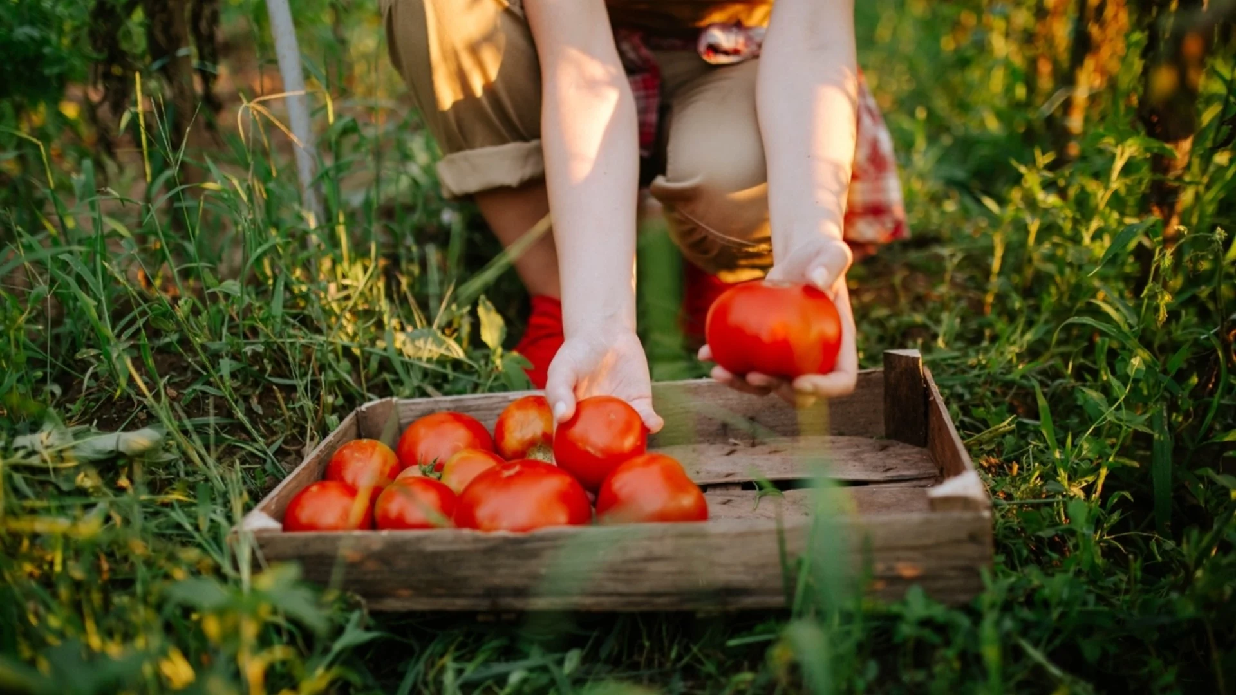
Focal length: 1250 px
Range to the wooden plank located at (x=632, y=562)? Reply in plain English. In camera coordinates, the wooden plank located at (x=632, y=562) has a depth of 80.5 cm.
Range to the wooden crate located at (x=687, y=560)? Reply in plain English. In camera coordinates, the wooden crate located at (x=687, y=560) has a depth of 80.1 cm.
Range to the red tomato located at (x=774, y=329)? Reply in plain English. In camera coordinates, the red tomato located at (x=774, y=329) has a depth of 86.4 cm.
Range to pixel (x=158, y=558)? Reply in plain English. In camera coordinates, pixel (x=158, y=558) has a depth of 82.2 cm.
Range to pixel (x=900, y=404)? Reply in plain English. In camera coordinates, pixel (x=900, y=404) has a depth of 105.1 cm.
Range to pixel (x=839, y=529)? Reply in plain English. In camera coordinates, pixel (x=839, y=529) has a depth of 78.5 cm.
